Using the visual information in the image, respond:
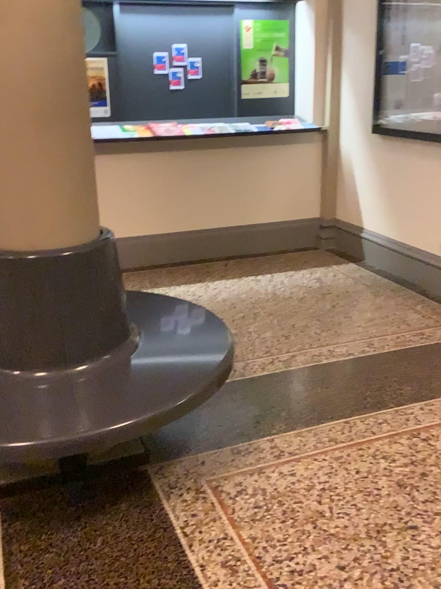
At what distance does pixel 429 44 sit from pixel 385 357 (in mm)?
2035

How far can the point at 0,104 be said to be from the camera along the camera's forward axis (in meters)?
2.12

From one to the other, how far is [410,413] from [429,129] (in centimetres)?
208

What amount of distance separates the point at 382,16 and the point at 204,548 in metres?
3.75

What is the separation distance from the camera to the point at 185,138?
4898 mm

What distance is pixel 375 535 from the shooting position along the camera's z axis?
217cm

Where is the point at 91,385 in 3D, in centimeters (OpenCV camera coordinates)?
(-43, 31, 228)

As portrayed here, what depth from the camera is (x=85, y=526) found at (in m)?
2.26

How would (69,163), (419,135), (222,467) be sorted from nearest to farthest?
(69,163)
(222,467)
(419,135)

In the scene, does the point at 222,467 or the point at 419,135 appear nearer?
the point at 222,467

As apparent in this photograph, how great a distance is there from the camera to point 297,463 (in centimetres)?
258

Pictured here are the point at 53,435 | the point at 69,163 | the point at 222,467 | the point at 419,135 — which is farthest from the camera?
the point at 419,135

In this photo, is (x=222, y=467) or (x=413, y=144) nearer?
(x=222, y=467)

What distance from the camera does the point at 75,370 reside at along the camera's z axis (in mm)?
2364

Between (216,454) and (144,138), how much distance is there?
112 inches

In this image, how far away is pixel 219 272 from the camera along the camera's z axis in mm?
4971

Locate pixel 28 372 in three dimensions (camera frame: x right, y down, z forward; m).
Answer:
(-0.66, 0.27, 2.34)

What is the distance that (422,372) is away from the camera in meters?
3.28

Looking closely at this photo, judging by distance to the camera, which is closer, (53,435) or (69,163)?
(53,435)

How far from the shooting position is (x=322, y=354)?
11.5 ft

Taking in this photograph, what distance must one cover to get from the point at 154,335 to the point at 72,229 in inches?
22.3

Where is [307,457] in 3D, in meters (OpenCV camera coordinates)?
(0.34, 0.63, 2.61)

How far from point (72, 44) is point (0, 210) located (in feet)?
1.98
